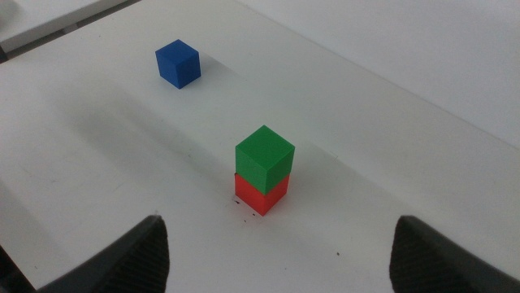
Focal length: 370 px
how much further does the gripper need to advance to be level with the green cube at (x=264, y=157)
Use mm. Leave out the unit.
279

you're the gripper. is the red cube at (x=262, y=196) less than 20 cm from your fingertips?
nope

